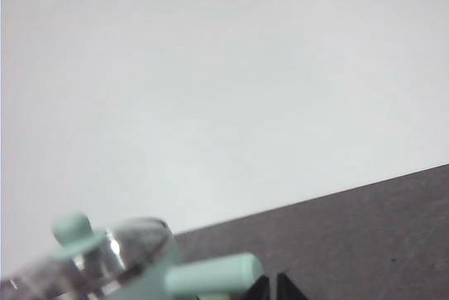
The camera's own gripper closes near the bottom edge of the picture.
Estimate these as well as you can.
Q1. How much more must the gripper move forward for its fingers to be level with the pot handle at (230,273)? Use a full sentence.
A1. Moving straight along its axis, the tool tip reaches the level of the pot handle at (230,273) after 0.163 metres.

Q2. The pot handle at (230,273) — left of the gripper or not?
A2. yes

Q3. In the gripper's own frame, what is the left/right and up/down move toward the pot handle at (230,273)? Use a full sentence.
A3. To center the pot handle at (230,273) on the tool axis, the gripper moves 0.035 metres left and 0.100 metres down.

